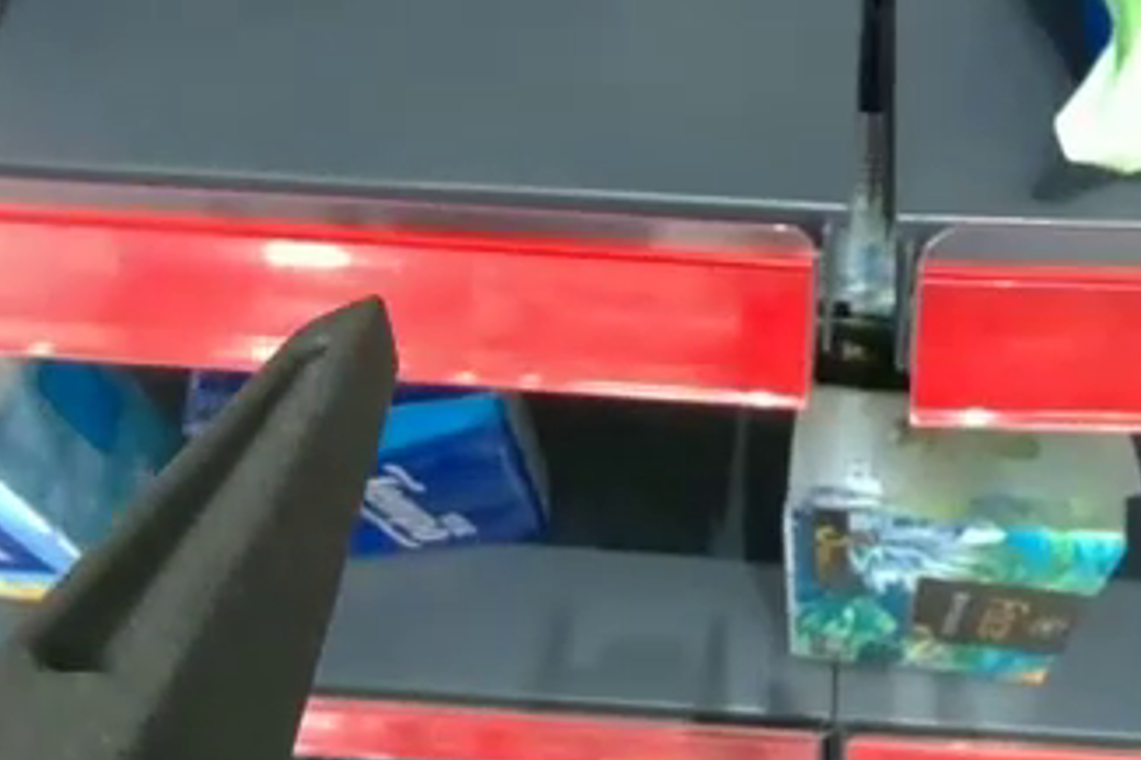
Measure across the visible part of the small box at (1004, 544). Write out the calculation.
Physical size ≈ 13.9 cm
Edge pixels: (788, 519), (1122, 558)
Size in the image = √((1122 - 788)² + (558 - 519)²) = 336 px
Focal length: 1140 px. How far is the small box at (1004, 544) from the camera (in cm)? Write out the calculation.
Distance = focal length × physical size / size in the image = 1140 × 13.9 / 336 = 47.2 cm
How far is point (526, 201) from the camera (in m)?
0.26
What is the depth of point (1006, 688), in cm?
62.6
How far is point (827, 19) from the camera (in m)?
0.29
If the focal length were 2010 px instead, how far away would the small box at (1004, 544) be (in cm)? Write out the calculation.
Distance = focal length × physical size / size in the image = 2010 × 13.9 / 336 = 83.2 cm
